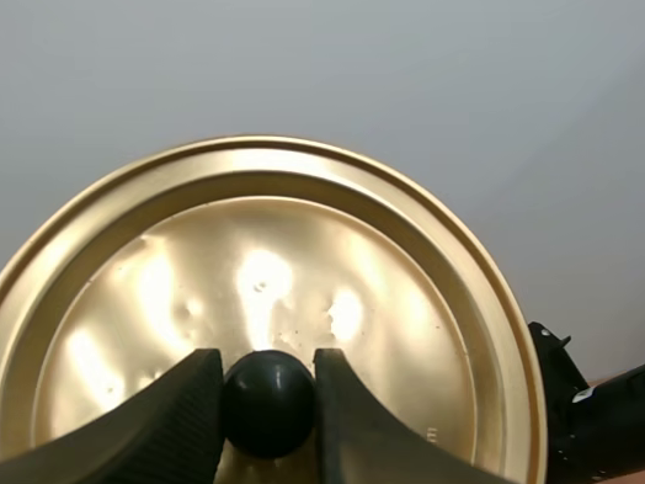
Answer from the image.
Input: distance pixel 142,299 and the lid located at 251,325
Use centimeters. Answer in a sentence.
Output: A straight line from pixel 142,299 to the lid located at 251,325 would be 3.4 cm long.
Input: distance pixel 246,94 and pixel 571,56
Use centimeters. Answer in a sentence.
Output: A straight line from pixel 246,94 to pixel 571,56 would be 29.8 cm long.
Input: distance pixel 264,329 and pixel 334,28
Use centimeters. Answer in a sentence.
Output: A straight line from pixel 264,329 to pixel 334,28 would be 30.3 cm long.
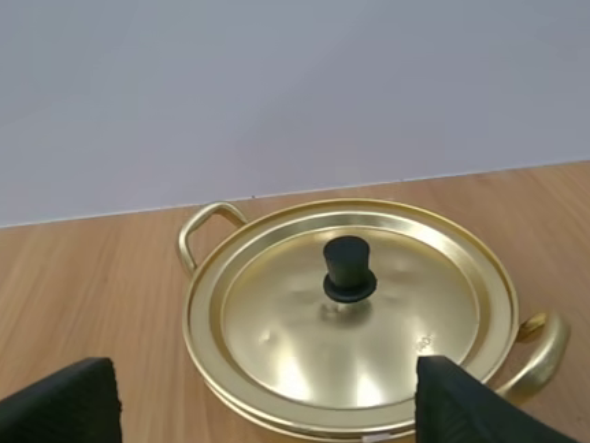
Input: distance the black knob located at 348,270 and pixel 284,224
Use centimeters. Answer in a sentence.
Output: A straight line from the black knob located at 348,270 to pixel 284,224 would be 8.0 cm long.
Input: distance pixel 467,6 and pixel 440,86
Use centimeters. Answer in a sentence.
Output: A straight line from pixel 467,6 to pixel 440,86 would be 6.6 cm long.
Input: distance pixel 403,118 and pixel 435,141
Use centimeters. Answer in a sentence.
Output: A straight line from pixel 403,118 to pixel 435,141 would be 4.0 cm long.
